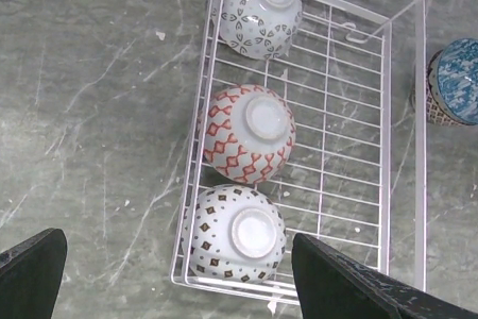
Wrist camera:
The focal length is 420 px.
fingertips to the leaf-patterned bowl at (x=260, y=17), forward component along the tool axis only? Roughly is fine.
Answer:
37 cm.
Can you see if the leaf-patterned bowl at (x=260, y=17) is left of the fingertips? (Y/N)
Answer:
N.
